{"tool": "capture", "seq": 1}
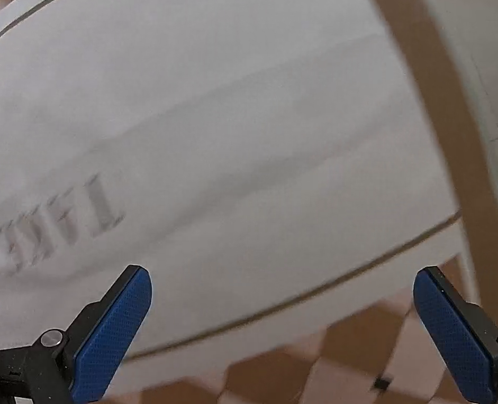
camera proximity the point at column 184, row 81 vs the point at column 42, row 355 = The point at column 42, row 355
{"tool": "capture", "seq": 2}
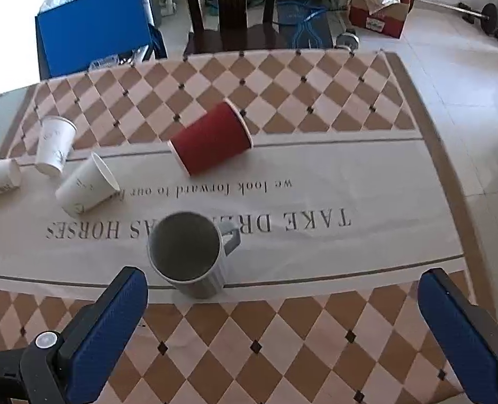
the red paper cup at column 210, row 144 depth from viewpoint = 18 in
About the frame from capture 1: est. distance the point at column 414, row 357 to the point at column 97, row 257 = 8 in
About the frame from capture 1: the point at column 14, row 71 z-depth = 6 in
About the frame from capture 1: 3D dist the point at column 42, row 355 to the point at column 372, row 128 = 7 in
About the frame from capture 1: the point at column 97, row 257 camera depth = 6 in
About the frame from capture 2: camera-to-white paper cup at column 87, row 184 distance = 18 in
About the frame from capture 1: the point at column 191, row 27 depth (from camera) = 6 in
